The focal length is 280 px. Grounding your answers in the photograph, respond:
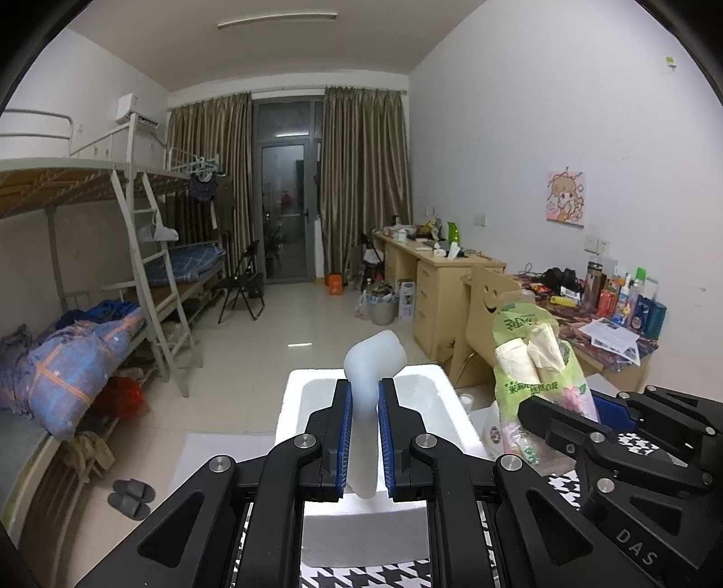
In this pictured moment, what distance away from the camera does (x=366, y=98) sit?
2901mm

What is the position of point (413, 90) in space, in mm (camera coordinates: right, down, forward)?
(673, -3030, 2813)

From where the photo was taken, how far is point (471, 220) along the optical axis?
2196 millimetres

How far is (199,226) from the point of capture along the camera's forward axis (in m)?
3.086

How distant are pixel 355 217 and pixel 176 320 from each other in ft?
8.135

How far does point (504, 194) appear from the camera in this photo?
1697 mm

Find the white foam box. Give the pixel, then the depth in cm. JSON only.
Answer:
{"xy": [289, 407], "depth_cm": 25.1}

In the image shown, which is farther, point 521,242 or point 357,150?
point 357,150

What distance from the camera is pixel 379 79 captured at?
2.815 m

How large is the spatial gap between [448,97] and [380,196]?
64.38 inches

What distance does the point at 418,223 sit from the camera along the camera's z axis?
3346 millimetres

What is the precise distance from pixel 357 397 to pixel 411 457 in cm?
4.3

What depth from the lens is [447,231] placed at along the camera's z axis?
8.637 ft

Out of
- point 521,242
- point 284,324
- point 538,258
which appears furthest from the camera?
point 284,324

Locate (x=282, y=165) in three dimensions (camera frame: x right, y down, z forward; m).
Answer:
(-1.088, -2.003, 3.239)

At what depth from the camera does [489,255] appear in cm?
200.2

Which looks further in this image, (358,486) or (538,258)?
(538,258)

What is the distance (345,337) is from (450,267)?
42.82 inches
